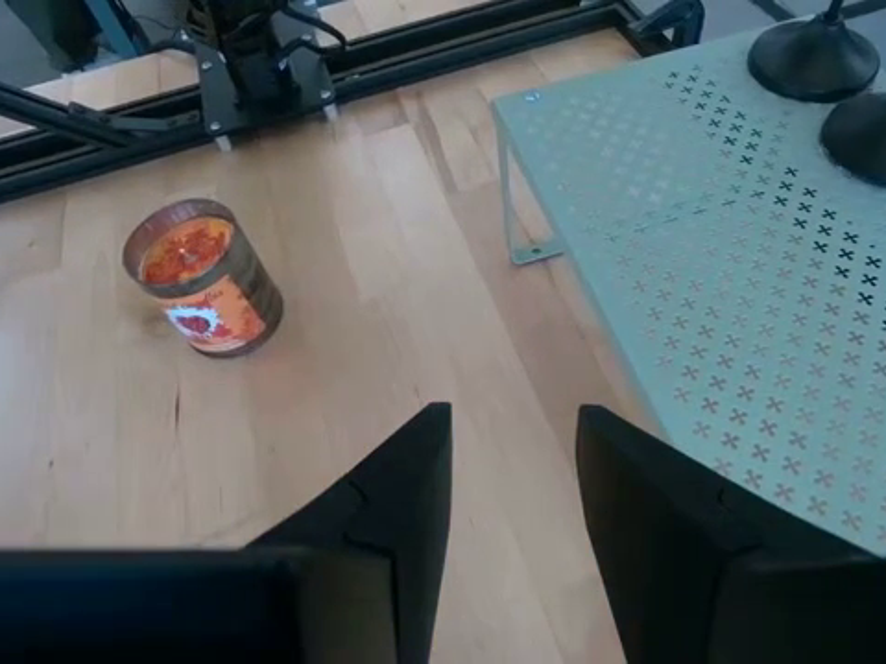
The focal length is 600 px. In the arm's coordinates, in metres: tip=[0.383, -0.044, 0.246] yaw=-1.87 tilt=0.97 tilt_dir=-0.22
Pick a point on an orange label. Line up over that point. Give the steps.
Orange label: pixel (215, 320)
Where the gripper would land: (539, 637)
Offset right in the picture: about -0.204 m
Offset up in the picture: about 0.189 m
Picture right, in the arm's axes = (cos(yaw), sin(yaw)) = (cos(-1.87), sin(-1.87)) = (-0.295, -0.956)
Picture up, in the arm's axes = (-sin(yaw), cos(yaw)) = (0.956, -0.295)
Move = offset right * picture right + offset up * picture up = -0.204 * (-0.295, -0.956) + 0.189 * (0.956, -0.295) = (0.241, 0.139) m
New position = tip + move = (0.383, -0.044) + (0.241, 0.139) = (0.624, 0.095) m
Length of the move = sqrt(0.241^2 + 0.139^2) = 0.278 m
Lined up already (within 0.02 m)? 0.278 >= 0.02, so no
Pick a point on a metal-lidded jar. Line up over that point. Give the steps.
Metal-lidded jar: pixel (191, 259)
Where the gripper would land: (539, 637)
Offset right in the picture: about -0.207 m
Offset up in the picture: about 0.210 m
Picture right, in the arm's axes = (cos(yaw), sin(yaw)) = (cos(-1.87), sin(-1.87)) = (-0.295, -0.956)
Picture up, in the arm's axes = (-sin(yaw), cos(yaw)) = (0.956, -0.295)
Move = offset right * picture right + offset up * picture up = -0.207 * (-0.295, -0.956) + 0.210 * (0.956, -0.295) = (0.262, 0.136) m
New position = tip + move = (0.383, -0.044) + (0.262, 0.136) = (0.645, 0.092) m
Length of the move = sqrt(0.262^2 + 0.136^2) = 0.295 m
Lined up already (within 0.02 m)? 0.295 >= 0.02, so no
